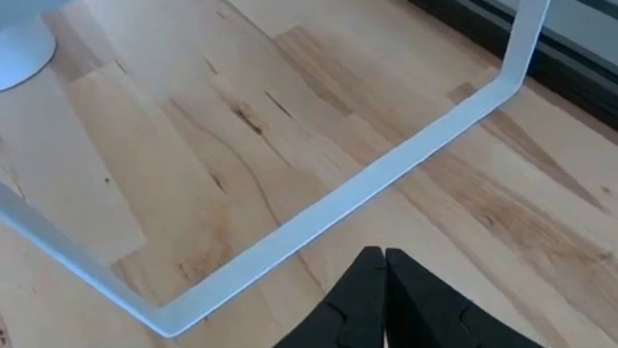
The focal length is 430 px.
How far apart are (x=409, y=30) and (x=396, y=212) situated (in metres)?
0.143

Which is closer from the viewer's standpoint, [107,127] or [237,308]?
[237,308]

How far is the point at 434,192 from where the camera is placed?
0.702 feet

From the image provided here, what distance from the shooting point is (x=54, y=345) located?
7.65 inches

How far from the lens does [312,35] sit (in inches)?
11.81

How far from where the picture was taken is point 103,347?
0.626 feet

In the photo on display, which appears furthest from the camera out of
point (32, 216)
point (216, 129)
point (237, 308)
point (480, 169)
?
point (216, 129)

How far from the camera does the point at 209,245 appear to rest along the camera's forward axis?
21.4 cm

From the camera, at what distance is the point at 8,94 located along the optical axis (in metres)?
0.304

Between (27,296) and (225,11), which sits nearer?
(27,296)

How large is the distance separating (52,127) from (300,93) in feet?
0.501

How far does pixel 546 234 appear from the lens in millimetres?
192

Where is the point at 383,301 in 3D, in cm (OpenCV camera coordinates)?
(1.3, 2.2, 7.3)

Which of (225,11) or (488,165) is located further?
(225,11)

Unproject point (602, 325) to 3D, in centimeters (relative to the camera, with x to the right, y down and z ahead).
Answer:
(12.0, 6.2, 16.5)

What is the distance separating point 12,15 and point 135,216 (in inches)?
6.32

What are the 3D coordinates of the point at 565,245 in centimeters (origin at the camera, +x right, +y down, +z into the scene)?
(11.6, 3.2, 18.7)

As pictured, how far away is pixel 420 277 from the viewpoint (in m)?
0.083

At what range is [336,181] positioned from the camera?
0.226 metres

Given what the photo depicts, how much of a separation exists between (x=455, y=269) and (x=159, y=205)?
5.95 inches

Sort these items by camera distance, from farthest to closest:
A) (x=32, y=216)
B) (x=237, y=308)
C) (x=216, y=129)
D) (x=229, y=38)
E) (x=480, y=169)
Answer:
(x=229, y=38)
(x=216, y=129)
(x=480, y=169)
(x=237, y=308)
(x=32, y=216)

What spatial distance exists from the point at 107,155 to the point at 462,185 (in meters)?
0.197

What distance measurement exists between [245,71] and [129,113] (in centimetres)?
7.6
